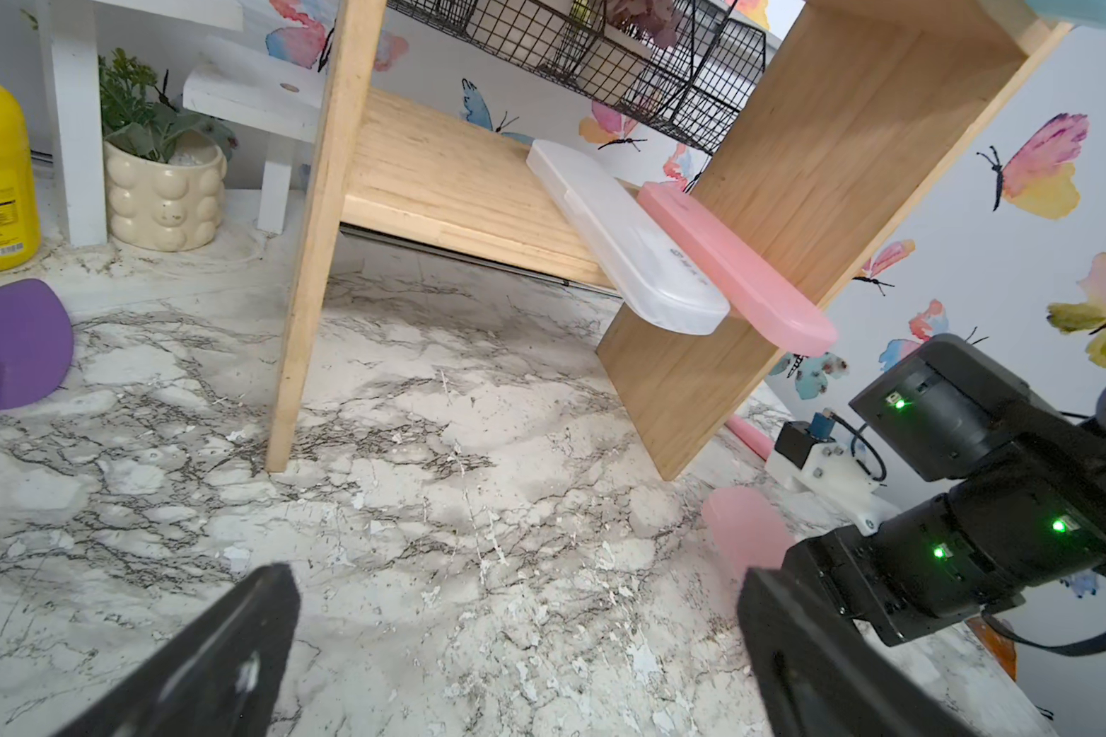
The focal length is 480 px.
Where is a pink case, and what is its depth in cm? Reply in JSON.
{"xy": [767, 302], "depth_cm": 32.6}
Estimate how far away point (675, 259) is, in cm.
30.4
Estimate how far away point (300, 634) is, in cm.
27.8
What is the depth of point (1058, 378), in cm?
55.4
